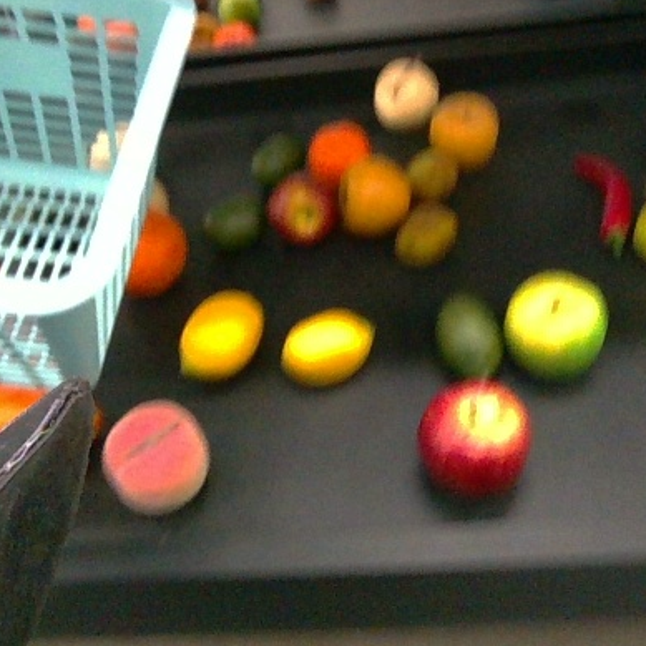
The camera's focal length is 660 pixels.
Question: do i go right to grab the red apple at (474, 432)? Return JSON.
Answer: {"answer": true}

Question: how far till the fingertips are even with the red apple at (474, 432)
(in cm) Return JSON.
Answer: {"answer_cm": 27.1}

